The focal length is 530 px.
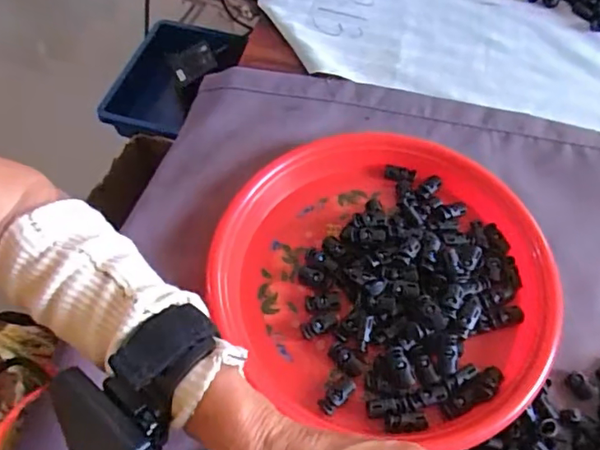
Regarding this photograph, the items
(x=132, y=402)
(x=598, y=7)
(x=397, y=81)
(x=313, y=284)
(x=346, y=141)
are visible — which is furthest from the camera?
(x=598, y=7)

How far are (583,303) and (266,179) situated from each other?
27.1 cm

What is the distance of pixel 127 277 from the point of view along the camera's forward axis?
290 mm

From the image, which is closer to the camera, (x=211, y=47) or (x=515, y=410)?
(x=515, y=410)

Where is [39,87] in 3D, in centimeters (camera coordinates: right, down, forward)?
(-100.1, -53.1, 208.1)

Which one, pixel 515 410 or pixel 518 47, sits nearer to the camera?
pixel 515 410

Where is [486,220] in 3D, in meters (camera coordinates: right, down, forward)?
(0.157, -0.004, 0.442)

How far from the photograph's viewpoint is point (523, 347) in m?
0.380

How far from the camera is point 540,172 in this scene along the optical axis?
47.8cm

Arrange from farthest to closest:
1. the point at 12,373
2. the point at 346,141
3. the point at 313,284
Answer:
the point at 346,141, the point at 313,284, the point at 12,373

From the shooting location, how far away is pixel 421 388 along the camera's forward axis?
37.0 centimetres

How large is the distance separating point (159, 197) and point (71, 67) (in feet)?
5.948

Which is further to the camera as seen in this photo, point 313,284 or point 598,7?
point 598,7

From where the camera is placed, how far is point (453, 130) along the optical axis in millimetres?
501

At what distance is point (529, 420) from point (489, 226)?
0.506 ft

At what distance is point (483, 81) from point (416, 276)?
25.7 cm

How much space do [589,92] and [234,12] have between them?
2.195ft

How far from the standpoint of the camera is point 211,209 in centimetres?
46.8

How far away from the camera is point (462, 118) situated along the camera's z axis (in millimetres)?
504

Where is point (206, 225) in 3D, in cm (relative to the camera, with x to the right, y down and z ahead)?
(-7.8, 0.0, 45.6)

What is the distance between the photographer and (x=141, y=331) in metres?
0.274

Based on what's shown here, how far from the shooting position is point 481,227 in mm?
436

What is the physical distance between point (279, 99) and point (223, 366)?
0.320 meters
